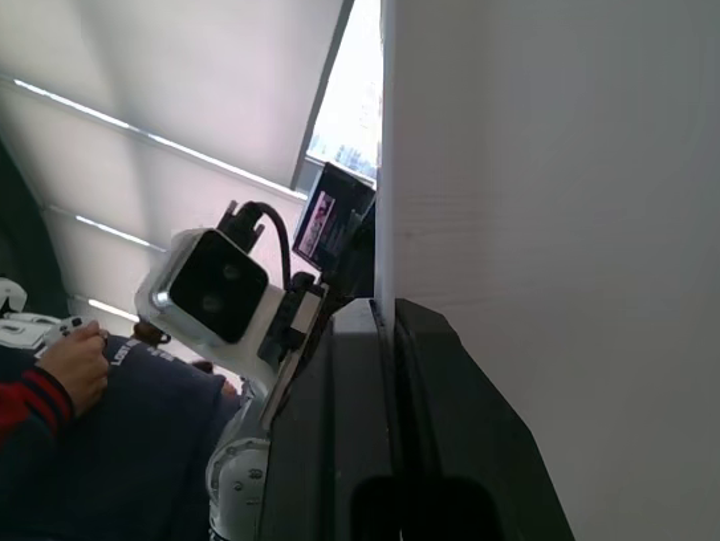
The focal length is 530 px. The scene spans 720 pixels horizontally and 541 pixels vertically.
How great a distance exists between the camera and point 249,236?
0.255m

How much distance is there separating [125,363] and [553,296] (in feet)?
3.023

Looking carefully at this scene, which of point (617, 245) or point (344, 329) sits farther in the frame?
point (617, 245)

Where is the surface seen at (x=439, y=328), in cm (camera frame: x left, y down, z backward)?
(-1.2, 0.9, -8.3)

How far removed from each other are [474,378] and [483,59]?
101mm

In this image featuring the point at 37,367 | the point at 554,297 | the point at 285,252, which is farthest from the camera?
the point at 37,367

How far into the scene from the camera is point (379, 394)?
0.070 meters

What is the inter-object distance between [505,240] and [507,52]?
0.052m

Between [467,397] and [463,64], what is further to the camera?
[463,64]

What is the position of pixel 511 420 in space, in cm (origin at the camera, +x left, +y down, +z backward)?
(-1.9, 1.9, -6.8)

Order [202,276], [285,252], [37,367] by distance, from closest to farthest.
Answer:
1. [202,276]
2. [285,252]
3. [37,367]

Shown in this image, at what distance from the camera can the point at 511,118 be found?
0.464 feet

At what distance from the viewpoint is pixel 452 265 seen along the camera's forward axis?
0.133 m

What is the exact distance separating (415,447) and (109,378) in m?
0.938

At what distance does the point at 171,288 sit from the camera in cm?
21.4

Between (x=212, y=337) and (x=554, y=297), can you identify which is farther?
(x=212, y=337)

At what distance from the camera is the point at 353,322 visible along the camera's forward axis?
8.7cm

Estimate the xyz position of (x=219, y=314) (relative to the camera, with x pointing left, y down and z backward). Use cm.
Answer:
(6.2, 1.9, -22.7)

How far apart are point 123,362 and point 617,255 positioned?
3.058 feet

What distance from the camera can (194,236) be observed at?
228 millimetres

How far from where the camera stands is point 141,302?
0.222m

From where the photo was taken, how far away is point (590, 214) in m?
0.140
